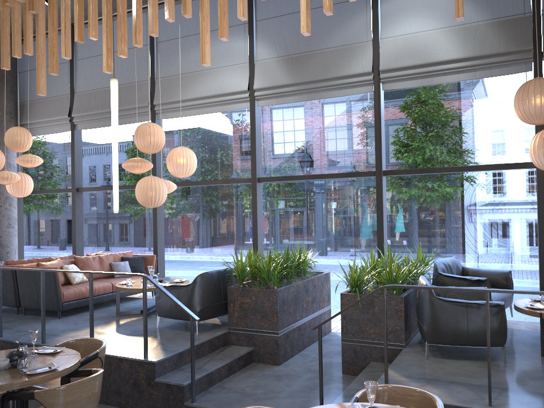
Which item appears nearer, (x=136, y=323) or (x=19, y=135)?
(x=136, y=323)

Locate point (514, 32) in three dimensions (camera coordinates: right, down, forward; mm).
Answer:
(3136, -2214, 6361)

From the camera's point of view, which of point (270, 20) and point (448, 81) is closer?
point (448, 81)

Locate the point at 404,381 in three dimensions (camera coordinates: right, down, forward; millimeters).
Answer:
(1119, 1502, 4157)

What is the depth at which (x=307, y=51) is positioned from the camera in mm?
7678

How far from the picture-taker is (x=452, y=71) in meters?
6.71

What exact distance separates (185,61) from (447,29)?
4395 mm

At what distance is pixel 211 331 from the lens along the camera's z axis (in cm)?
612

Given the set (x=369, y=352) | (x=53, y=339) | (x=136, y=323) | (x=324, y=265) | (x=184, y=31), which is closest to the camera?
(x=369, y=352)

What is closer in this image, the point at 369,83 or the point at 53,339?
the point at 53,339

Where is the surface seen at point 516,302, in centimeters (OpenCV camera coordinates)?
(264, 107, 531)

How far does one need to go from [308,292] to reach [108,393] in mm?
2793

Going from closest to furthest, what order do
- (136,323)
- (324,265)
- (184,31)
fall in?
(136,323) < (184,31) < (324,265)

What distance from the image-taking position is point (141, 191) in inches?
281

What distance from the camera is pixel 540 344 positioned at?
4.77 metres

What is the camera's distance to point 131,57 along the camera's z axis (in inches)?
366

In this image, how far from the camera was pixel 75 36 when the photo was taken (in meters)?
6.03

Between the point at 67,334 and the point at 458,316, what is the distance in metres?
4.55

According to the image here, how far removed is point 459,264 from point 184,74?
5541mm

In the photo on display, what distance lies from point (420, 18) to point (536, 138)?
2.57m

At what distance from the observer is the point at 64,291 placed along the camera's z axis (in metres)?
7.13

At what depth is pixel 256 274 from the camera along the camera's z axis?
6.02 metres

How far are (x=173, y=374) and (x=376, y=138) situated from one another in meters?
4.26
